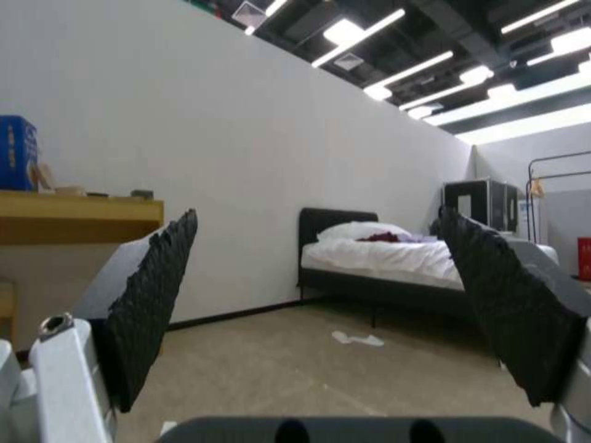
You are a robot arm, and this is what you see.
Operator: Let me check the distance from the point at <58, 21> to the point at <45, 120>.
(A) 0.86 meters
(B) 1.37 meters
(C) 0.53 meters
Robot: C
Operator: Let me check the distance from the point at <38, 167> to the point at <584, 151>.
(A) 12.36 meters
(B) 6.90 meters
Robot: B
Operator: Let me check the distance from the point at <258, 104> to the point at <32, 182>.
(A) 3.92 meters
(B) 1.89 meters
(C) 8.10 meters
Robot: B
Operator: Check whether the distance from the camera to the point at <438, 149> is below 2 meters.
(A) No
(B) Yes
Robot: A
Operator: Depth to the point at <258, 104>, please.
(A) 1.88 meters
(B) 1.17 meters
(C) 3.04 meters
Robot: C
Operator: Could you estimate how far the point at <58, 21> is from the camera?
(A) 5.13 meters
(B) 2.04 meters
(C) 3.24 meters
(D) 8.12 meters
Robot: B
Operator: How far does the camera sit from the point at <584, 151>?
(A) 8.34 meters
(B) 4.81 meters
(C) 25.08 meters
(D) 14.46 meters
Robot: B
